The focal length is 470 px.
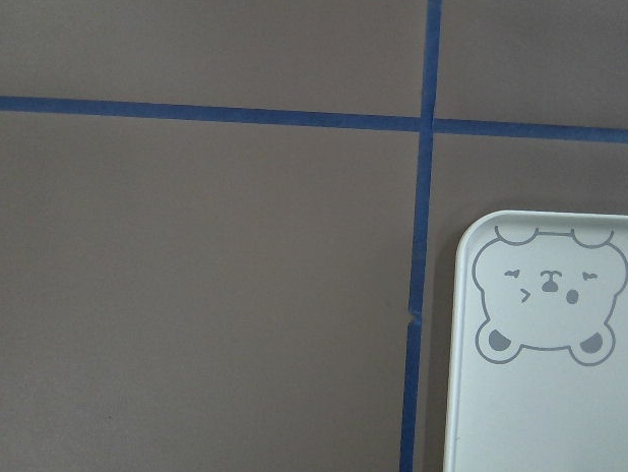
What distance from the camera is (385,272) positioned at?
0.34 meters

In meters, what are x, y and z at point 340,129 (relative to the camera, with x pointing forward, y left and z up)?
(0.330, -0.019, 0.074)

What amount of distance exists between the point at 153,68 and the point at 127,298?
0.16 meters

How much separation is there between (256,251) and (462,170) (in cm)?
15.6

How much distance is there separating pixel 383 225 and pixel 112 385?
0.735 feet

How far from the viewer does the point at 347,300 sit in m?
0.34

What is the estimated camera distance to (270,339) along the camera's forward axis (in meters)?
0.34

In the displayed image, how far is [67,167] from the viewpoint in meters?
0.33

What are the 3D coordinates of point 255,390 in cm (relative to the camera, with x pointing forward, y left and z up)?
(34.0, 4.2, -11.1)

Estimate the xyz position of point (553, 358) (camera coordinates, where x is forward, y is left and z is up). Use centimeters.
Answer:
(34.0, -17.3, -8.8)

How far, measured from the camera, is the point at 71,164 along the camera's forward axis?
1.075 feet

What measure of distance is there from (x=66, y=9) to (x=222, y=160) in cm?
14.6

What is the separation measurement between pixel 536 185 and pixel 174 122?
0.26 metres

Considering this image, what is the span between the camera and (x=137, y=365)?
13.26 inches

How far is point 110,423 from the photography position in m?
0.34

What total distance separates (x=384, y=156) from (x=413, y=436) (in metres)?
0.20

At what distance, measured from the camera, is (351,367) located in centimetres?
34.0

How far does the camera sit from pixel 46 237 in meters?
0.33
